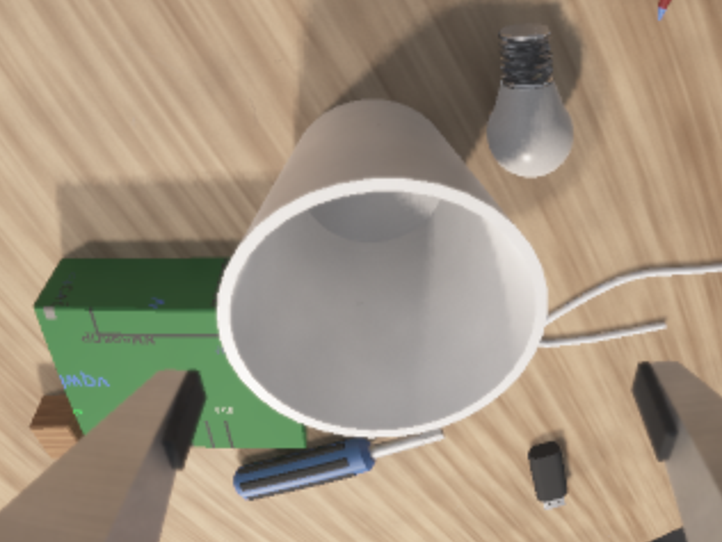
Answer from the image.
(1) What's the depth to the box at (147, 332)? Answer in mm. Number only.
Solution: 227
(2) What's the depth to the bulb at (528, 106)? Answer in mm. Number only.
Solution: 190
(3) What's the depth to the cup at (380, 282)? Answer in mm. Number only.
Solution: 226
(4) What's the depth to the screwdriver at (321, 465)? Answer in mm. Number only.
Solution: 297
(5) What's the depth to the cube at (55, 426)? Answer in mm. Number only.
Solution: 274
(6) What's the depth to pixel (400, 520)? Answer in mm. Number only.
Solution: 351
